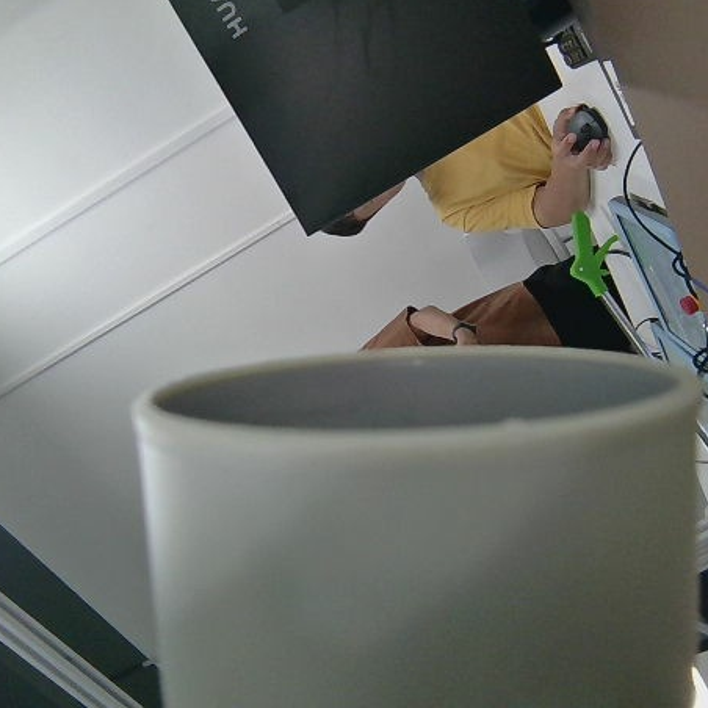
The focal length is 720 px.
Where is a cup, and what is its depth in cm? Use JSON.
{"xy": [390, 528], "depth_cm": 9.7}
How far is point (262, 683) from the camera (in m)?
0.105
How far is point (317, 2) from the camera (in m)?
0.750
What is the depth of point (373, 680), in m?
0.100
